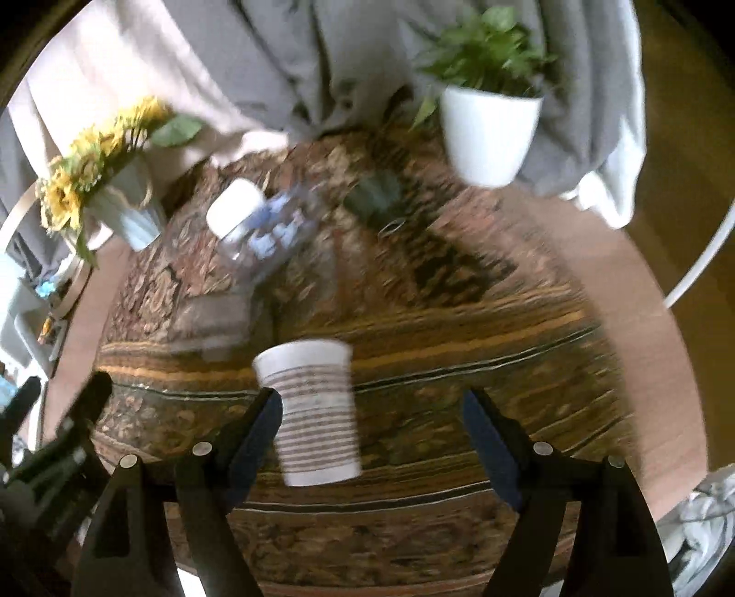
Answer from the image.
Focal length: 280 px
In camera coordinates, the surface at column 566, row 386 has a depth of 8 inches.
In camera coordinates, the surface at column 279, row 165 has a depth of 18 inches.
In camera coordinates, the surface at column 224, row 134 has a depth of 16 inches.
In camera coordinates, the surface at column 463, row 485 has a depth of 7 inches.
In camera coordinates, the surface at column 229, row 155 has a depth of 18 inches.
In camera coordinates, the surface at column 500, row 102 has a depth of 9 inches.
